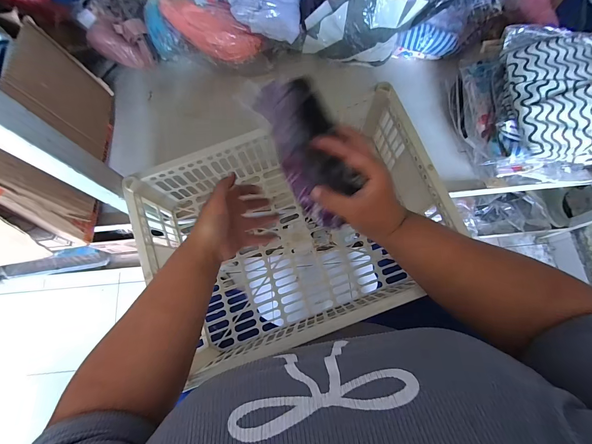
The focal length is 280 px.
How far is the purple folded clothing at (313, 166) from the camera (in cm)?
30.7
